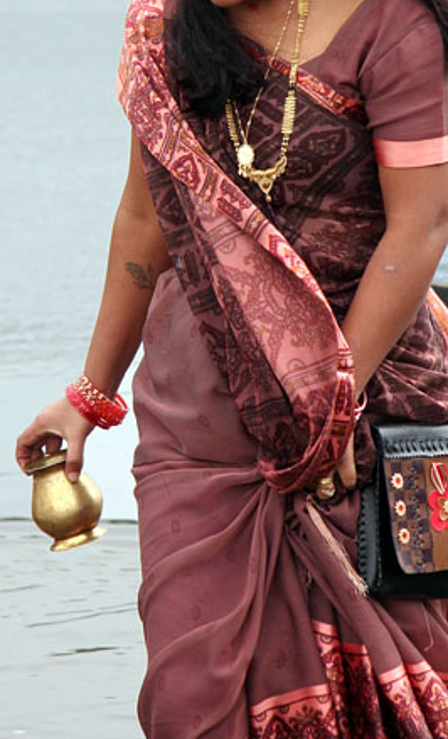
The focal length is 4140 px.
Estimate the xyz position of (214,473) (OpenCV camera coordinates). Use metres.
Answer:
(-0.01, 0.15, 5.93)

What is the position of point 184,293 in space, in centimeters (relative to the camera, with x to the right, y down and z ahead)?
(-6, -11, 606)

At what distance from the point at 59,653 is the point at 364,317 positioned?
3.67 meters

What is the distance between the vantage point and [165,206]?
235 inches

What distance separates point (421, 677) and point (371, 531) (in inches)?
8.7

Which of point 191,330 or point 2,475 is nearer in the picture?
point 191,330

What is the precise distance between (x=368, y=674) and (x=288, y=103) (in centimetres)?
80

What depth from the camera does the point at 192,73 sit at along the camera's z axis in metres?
5.81

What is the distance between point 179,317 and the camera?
6.11 meters

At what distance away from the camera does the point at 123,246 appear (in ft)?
20.7

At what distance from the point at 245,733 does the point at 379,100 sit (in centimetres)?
89

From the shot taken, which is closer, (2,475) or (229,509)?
(229,509)

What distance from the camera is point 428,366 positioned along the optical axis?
607 cm

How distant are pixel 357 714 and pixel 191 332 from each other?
65 cm

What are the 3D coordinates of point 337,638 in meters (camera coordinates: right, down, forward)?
(0.16, 0.37, 5.77)

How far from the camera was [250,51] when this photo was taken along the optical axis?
582cm

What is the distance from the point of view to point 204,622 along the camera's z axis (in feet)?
18.9

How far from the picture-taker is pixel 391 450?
19.2 ft

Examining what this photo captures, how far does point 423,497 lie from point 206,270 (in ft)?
1.47

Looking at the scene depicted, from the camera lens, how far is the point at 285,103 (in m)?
5.74
